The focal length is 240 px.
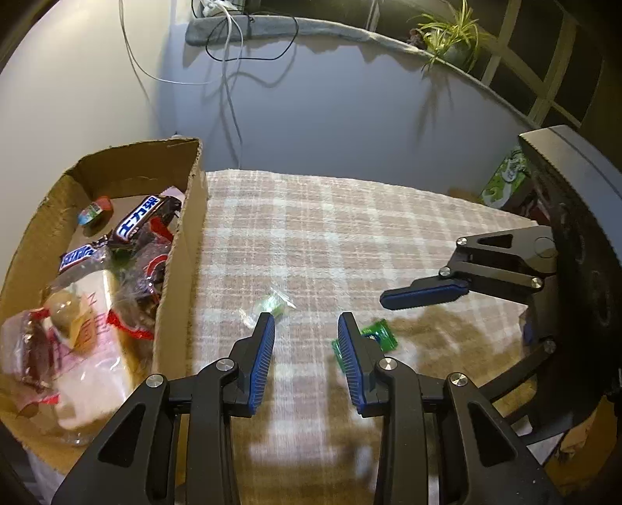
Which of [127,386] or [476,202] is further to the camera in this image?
[476,202]

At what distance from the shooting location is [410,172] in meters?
0.722

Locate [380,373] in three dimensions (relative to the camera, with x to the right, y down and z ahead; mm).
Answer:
(26, 40, 74)

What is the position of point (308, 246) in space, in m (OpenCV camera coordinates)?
(0.001, -0.011, 0.207)

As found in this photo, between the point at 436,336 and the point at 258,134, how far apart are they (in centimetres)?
62.6

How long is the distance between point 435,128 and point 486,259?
673 mm

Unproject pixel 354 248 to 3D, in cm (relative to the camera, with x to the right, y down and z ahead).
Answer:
(4.3, -0.9, 21.5)

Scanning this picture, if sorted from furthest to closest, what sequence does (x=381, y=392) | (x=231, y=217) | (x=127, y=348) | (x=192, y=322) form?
(x=231, y=217)
(x=192, y=322)
(x=127, y=348)
(x=381, y=392)

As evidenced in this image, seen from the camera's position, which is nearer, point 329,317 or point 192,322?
point 192,322

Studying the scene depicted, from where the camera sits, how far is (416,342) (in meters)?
0.171

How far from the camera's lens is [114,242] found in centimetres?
14.1

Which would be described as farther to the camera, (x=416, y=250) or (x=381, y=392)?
(x=416, y=250)

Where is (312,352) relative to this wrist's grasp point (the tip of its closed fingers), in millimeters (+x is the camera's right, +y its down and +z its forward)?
(4, 30, 26)

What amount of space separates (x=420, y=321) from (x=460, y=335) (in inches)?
1.90

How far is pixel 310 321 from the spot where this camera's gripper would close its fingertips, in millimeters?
41

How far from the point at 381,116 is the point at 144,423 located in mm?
725

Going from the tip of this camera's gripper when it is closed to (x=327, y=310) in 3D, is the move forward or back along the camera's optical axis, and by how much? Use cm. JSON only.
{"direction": "forward", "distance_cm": 4.6}

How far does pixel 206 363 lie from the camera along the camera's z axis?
0.139 m

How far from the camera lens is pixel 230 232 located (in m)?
0.203

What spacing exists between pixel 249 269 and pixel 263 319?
0.080 meters

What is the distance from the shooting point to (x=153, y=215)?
6.35 inches

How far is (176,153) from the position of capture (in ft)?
0.598

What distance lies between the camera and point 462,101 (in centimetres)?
49.2

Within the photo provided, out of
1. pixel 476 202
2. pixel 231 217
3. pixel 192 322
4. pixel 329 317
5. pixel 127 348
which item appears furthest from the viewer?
pixel 476 202

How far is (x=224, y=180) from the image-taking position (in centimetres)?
23.7

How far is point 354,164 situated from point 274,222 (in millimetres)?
568

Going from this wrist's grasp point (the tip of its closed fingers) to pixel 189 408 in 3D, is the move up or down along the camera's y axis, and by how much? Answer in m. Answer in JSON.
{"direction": "down", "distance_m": 0.017}
